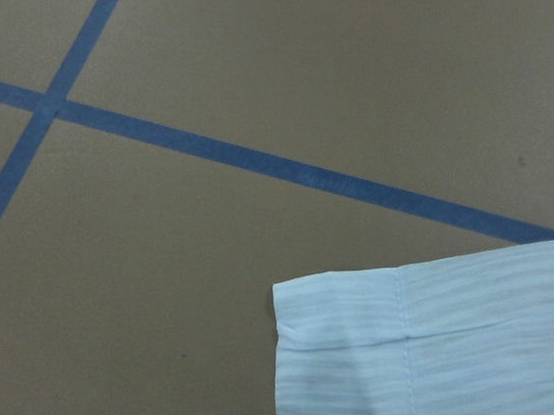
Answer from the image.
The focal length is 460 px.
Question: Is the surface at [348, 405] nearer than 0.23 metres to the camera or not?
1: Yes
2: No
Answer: 1

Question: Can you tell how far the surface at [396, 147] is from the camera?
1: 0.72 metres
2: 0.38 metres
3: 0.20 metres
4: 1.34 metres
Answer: 3

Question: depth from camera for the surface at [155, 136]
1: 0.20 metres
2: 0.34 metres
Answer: 1

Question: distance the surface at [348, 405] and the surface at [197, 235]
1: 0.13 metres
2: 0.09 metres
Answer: 2

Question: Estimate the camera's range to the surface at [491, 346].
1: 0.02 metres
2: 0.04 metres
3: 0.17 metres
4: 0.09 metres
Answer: 3

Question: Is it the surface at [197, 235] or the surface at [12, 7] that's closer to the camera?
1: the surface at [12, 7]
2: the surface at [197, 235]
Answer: 2

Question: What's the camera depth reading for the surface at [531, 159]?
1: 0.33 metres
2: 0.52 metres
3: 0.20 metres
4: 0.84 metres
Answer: 3

